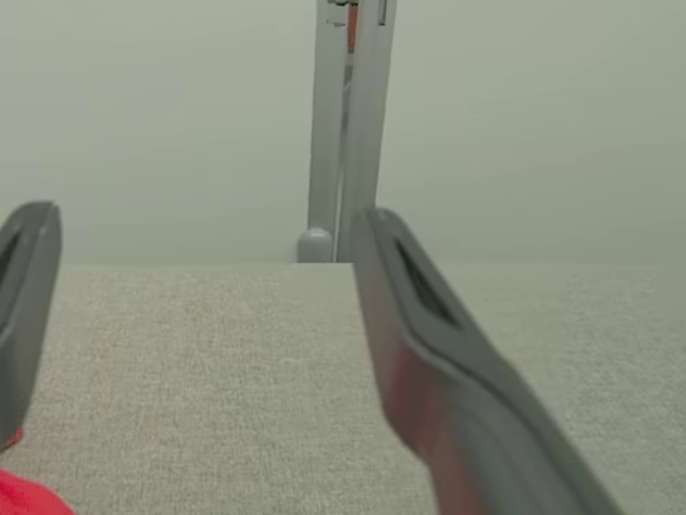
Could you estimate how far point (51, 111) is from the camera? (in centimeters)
71.9 centimeters

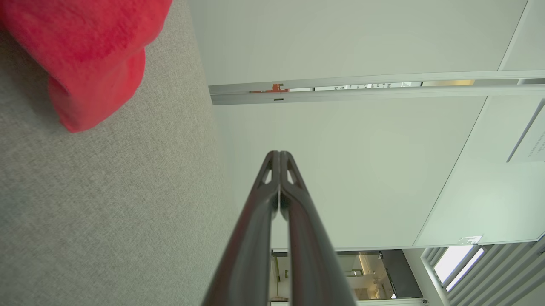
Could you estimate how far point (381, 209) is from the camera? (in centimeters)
103.7 centimeters

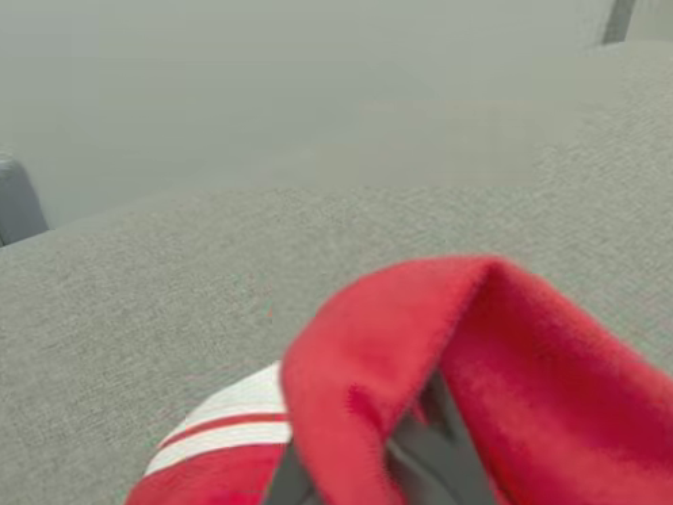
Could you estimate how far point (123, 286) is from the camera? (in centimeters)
33.3 centimeters

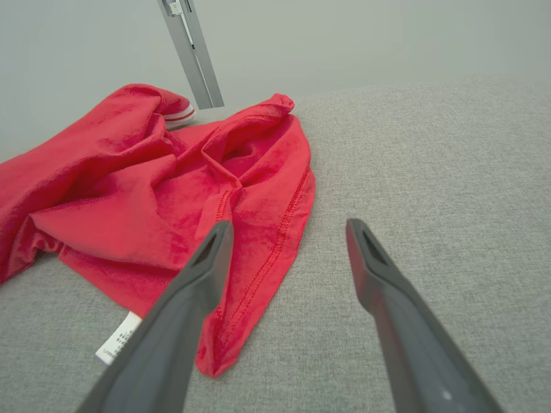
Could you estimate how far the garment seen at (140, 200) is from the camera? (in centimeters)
21.4 centimeters

